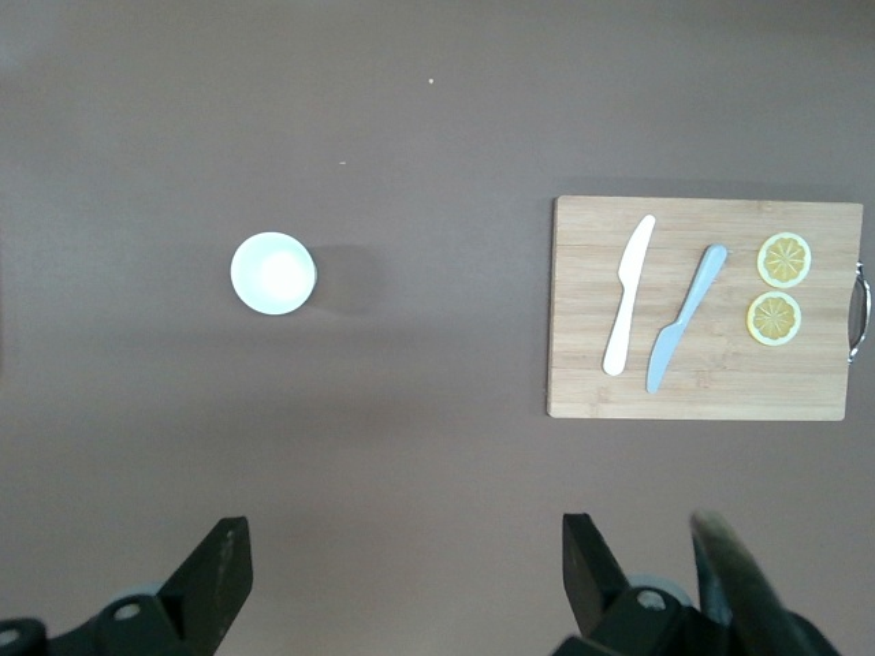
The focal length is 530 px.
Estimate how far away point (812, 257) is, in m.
0.565
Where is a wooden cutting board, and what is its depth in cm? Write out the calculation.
Location: (721, 376)
Edges: (552, 305), (848, 314)
Size in the image = √((848 − 552)² + (314 − 305)²) = 296 px
Actual size ≈ 32.5 cm
Distance from the camera = focal length × actual size / size in the image = 530 × 32.5 / 296 = 58.2 cm
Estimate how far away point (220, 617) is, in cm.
13.0
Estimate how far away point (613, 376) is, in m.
0.573
